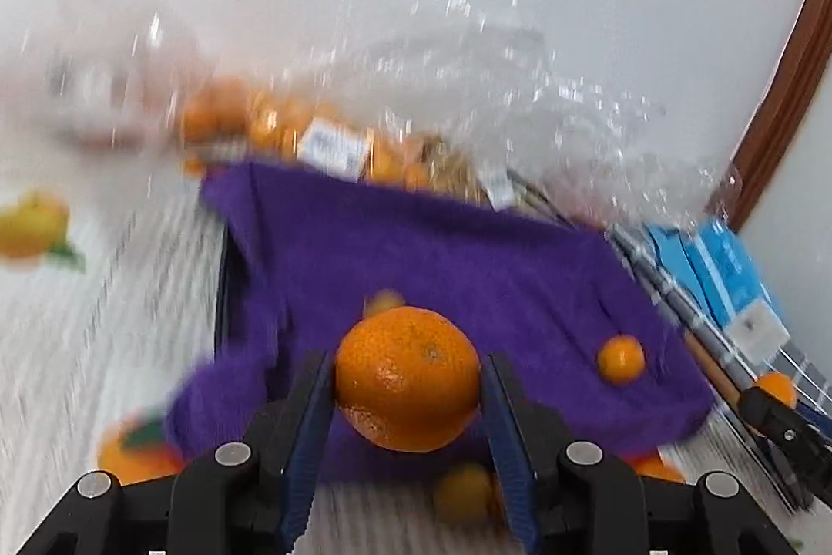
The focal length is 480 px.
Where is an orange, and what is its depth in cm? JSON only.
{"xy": [407, 370], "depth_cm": 10.9}
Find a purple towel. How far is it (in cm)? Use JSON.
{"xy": [540, 294], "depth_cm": 36.6}
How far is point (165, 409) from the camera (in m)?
0.186
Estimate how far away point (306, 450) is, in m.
0.085
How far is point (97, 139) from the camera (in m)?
0.272
